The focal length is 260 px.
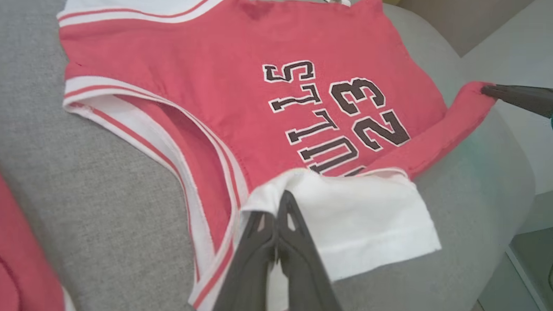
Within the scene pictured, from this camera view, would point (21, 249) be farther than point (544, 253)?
No

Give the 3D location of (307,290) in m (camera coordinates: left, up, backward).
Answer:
(-0.008, -0.034, -0.062)

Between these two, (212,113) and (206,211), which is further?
(212,113)

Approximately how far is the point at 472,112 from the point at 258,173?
26.4cm

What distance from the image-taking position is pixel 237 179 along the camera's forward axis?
0.175m

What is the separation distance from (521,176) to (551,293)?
0.503m

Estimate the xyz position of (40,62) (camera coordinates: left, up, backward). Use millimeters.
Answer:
(156, 62, -167)

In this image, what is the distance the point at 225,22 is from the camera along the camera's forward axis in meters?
0.254

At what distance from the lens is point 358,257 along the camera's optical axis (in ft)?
0.390

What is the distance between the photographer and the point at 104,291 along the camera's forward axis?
124mm

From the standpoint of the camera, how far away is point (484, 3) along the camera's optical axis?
0.606 m

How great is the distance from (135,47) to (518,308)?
108.8cm

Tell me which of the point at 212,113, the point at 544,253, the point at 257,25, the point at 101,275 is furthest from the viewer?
the point at 544,253

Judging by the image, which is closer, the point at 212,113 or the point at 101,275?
the point at 101,275

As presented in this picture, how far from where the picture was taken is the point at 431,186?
28.6 centimetres

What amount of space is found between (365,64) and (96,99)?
294mm

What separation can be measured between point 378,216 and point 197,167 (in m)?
0.111

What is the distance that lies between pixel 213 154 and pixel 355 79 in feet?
0.652

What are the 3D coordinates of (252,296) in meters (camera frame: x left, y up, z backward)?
(0.006, -0.034, -0.059)

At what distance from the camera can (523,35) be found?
743mm

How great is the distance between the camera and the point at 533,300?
0.656 meters

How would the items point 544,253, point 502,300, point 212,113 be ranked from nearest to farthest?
point 212,113 < point 544,253 < point 502,300

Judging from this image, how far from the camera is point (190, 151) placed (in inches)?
6.62
